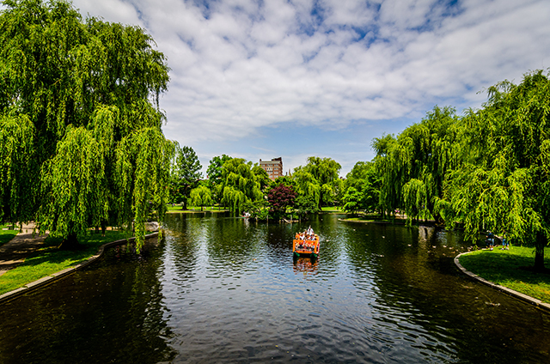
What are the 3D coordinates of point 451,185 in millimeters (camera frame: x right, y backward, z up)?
(12257, -18547, -209)

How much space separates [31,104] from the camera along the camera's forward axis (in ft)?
51.0

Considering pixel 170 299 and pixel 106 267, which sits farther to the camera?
pixel 106 267

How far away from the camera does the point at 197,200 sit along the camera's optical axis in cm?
7088

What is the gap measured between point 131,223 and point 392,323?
1655cm

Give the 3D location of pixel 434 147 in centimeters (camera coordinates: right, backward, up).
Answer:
(2101, -3522, 459)

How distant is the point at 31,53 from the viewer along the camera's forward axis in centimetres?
1548

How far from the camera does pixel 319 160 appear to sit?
76938 mm

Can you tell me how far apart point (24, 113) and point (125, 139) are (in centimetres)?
554

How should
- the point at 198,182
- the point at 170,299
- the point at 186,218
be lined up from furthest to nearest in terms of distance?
the point at 198,182
the point at 186,218
the point at 170,299

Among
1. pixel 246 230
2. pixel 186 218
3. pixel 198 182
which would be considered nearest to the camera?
pixel 246 230

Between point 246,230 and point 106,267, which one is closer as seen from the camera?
point 106,267

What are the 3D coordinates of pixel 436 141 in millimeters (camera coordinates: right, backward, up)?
(21123, -34844, 5323)

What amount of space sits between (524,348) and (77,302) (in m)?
16.7

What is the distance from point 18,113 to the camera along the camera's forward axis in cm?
1516

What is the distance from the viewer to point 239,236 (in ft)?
100

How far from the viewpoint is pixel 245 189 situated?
6050 cm

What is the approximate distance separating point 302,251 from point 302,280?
5230mm

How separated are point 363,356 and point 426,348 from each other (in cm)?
216

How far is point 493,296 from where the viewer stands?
41.2 ft

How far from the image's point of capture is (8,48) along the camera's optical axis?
14.9 metres

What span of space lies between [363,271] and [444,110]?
108 ft
